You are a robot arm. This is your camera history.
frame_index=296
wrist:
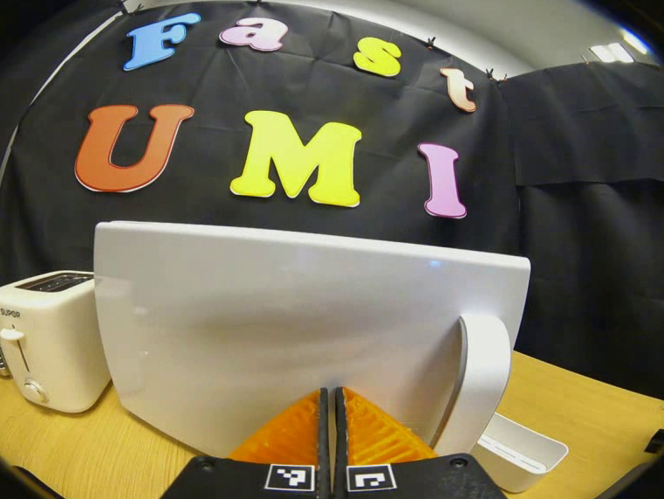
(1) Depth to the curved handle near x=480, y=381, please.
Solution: 11 centimeters
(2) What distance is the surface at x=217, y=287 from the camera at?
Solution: 13 centimeters
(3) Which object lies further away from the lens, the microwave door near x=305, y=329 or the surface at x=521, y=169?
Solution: the surface at x=521, y=169
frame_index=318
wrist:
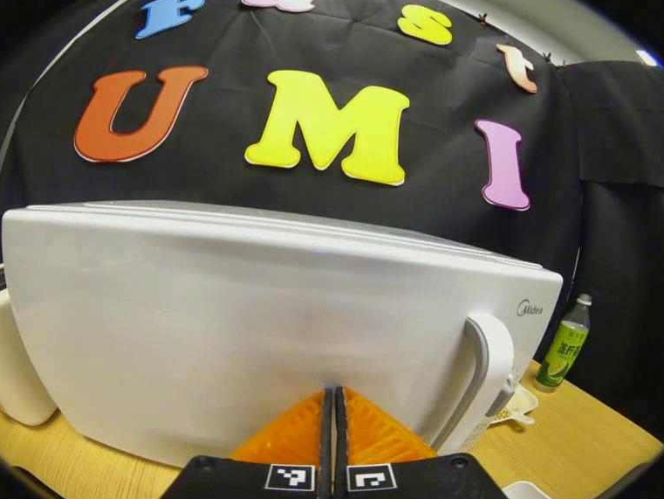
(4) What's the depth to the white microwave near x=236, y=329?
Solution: 12 centimeters
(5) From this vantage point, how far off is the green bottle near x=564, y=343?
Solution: 32 centimeters
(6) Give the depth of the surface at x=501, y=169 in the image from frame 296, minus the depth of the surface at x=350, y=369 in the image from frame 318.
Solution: 84 centimeters
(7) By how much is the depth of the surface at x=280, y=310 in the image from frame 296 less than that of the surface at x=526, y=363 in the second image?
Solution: 3 centimeters
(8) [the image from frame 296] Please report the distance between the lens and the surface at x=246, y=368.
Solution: 14 centimeters
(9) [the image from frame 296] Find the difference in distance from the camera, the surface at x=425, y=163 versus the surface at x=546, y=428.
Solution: 63 centimeters
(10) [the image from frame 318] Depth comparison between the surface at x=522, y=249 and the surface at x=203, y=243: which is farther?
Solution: the surface at x=522, y=249
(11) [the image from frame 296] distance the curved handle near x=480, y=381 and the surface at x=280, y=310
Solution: 11 centimeters
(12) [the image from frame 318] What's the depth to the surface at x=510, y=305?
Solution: 15 centimeters
